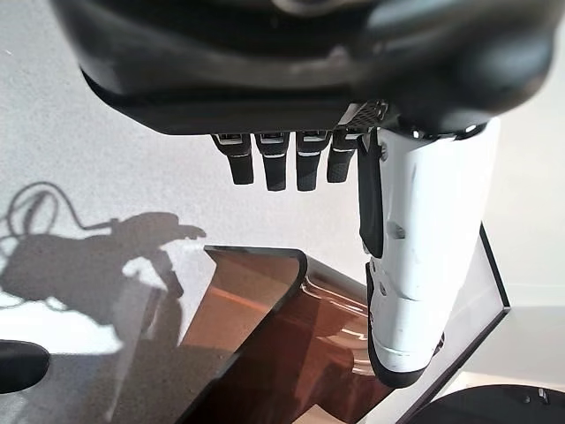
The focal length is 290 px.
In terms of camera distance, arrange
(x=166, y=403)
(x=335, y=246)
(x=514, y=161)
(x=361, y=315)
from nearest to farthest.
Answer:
(x=361, y=315), (x=166, y=403), (x=335, y=246), (x=514, y=161)

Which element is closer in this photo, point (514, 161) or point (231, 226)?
point (231, 226)

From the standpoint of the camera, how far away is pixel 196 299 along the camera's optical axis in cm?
52.5

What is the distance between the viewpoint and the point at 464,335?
3.493 ft

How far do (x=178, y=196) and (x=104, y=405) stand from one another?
34.3cm

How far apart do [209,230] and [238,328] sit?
7.93 inches

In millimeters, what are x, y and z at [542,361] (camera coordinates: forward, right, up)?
(903, 804, -494)

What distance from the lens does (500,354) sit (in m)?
0.978

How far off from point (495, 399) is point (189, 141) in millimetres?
673

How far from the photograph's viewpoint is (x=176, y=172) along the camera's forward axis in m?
0.556

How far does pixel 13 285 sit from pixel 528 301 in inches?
65.83

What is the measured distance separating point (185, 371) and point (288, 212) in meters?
0.389

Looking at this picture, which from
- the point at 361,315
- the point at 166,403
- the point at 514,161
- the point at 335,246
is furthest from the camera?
the point at 514,161

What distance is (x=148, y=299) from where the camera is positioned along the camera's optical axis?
1.567 ft

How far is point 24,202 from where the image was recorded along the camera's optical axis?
1.355 ft

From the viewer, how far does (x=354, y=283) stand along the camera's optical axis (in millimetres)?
317

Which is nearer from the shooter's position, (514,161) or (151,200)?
(151,200)

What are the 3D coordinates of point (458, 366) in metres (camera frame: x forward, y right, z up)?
(0.959, 0.566, -0.536)

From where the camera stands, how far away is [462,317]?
42.42 inches

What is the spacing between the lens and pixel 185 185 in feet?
1.844

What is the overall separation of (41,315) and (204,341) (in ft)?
0.800

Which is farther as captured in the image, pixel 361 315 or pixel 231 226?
pixel 231 226

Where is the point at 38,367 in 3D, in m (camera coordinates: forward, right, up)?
(0.374, -0.332, -0.211)
